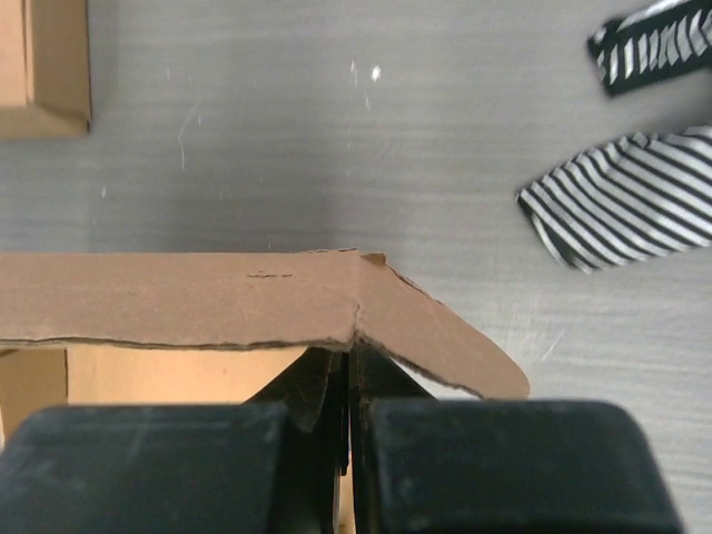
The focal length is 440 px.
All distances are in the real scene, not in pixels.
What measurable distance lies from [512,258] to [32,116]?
1.314 ft

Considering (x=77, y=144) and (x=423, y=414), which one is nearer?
(x=423, y=414)

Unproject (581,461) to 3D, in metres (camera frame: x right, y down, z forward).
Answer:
(0.017, 0.014, 0.031)

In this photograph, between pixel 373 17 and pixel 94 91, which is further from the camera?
pixel 94 91

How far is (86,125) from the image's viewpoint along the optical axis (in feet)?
1.25

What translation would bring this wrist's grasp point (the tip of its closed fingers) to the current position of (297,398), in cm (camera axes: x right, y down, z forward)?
(-0.7, 0.5, -7.0)

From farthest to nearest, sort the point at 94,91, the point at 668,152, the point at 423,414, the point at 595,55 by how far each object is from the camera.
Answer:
the point at 94,91 → the point at 595,55 → the point at 668,152 → the point at 423,414

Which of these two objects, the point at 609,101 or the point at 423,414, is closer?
the point at 423,414

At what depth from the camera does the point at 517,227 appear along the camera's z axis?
1.128 feet

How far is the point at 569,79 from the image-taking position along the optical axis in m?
0.33

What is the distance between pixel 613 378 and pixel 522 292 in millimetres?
100

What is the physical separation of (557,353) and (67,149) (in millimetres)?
461

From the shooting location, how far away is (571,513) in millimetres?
29

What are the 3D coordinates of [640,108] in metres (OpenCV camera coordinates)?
(0.217, -0.122, 0.323)

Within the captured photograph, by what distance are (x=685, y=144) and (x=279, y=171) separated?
0.29 metres

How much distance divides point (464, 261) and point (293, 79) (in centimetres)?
20.5

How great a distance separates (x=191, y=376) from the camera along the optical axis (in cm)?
35.5

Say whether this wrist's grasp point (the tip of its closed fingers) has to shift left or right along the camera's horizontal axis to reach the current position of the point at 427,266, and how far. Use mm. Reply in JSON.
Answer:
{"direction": "right", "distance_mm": 65}

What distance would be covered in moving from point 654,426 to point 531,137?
24.9 cm

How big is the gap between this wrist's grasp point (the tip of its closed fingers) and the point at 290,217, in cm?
23.4

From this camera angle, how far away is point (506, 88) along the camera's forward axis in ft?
1.10

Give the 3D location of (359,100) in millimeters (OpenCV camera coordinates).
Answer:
(8, -138, 352)

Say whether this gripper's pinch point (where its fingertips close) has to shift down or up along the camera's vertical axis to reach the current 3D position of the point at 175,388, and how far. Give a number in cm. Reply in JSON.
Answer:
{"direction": "down", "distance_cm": 7.8}

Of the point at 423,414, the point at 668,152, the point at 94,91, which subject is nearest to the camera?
the point at 423,414

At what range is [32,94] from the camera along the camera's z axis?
326 millimetres

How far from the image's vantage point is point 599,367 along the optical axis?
345 mm

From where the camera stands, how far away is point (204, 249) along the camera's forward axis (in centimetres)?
38.2
